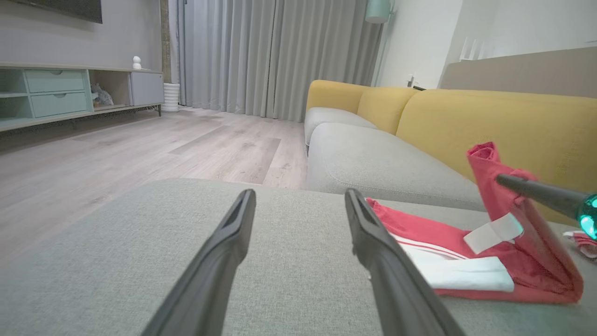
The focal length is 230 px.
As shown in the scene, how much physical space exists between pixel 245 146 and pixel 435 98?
56.88 inches

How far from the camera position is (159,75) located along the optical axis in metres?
2.467

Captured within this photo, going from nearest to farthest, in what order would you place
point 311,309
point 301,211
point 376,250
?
point 376,250
point 311,309
point 301,211

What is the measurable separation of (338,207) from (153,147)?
1.694 m

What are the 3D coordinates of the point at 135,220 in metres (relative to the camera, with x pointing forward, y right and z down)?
(0.310, -0.226, 0.059)

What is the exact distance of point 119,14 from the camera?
86.48 inches

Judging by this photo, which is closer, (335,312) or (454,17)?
(335,312)

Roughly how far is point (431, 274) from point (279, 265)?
16.3cm

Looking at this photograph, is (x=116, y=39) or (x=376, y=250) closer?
(x=376, y=250)

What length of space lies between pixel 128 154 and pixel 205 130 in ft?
2.955

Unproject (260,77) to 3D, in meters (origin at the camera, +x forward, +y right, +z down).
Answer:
(3.479, -0.590, -1.542)

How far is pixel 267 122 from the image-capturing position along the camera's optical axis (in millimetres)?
3257

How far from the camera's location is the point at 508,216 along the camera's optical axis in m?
0.242

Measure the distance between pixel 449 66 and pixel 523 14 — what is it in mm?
481

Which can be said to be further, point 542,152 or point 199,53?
point 199,53

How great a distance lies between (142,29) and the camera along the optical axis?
2.559 meters

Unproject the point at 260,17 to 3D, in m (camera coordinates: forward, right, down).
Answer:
(3.188, -0.535, -2.288)

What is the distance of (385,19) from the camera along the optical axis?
9.132ft

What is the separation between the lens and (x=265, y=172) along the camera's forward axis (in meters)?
1.509

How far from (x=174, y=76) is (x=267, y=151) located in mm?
2520

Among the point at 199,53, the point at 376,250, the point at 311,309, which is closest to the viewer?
the point at 376,250

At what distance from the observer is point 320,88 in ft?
9.176

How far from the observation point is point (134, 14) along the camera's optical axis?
2387 millimetres
